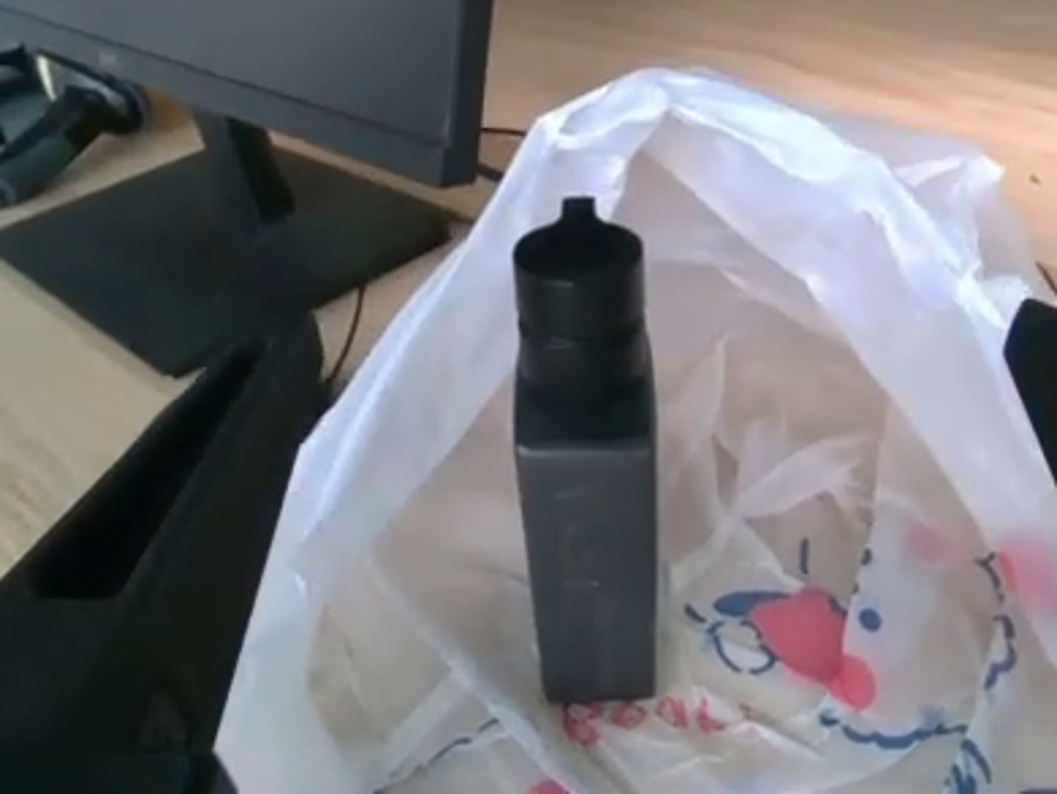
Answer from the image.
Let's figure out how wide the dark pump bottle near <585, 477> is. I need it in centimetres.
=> Approx. 3.2 centimetres
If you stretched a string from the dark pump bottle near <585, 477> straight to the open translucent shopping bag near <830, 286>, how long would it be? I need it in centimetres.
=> Approx. 12.0 centimetres
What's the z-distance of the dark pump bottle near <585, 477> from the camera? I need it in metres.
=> Approx. 0.206 metres
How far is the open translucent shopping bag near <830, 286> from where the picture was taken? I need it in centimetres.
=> Approx. 28.4 centimetres
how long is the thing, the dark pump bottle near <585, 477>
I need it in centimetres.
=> Approx. 14.1 centimetres
